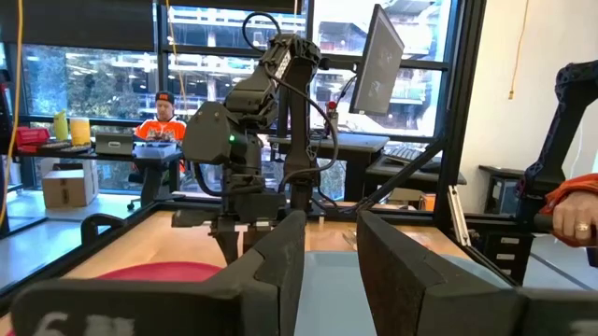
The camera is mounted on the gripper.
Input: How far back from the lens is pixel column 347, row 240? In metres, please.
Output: 0.669 m or so.
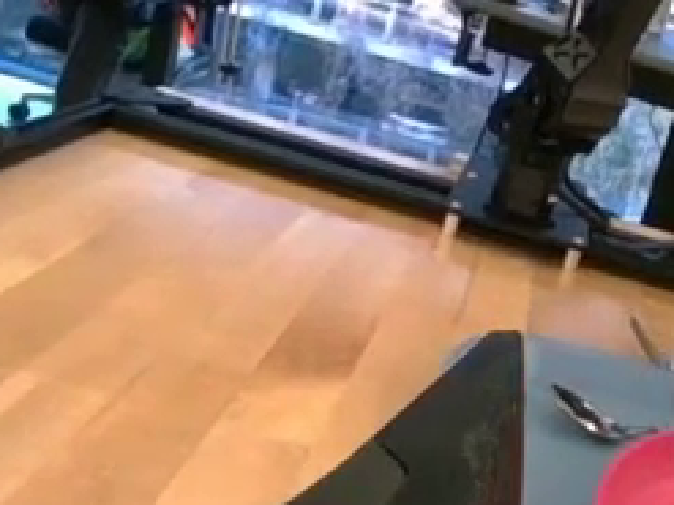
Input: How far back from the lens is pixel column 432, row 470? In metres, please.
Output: 0.071 m or so.
